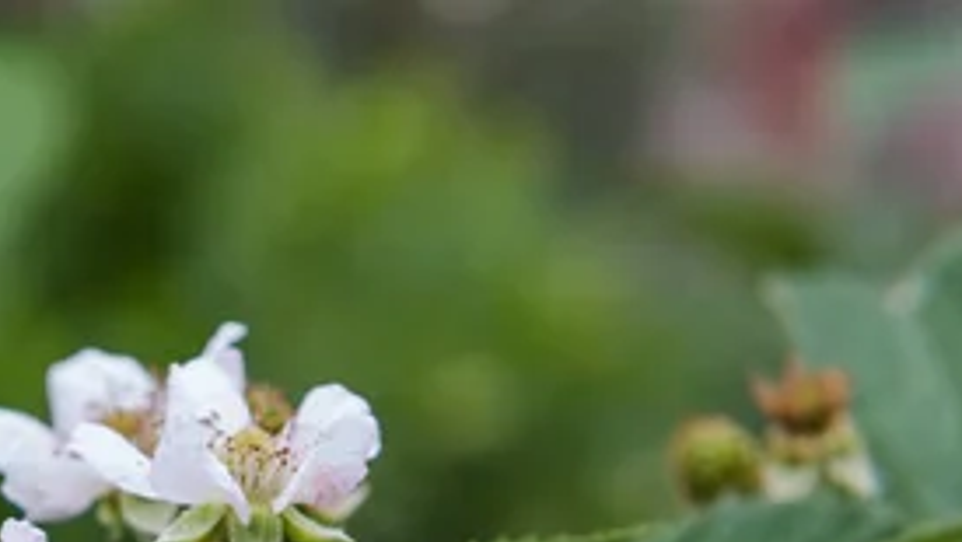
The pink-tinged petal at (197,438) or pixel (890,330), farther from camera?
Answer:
pixel (890,330)
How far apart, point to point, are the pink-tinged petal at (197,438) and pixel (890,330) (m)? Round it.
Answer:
0.13 meters
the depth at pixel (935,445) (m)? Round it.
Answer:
0.40 meters
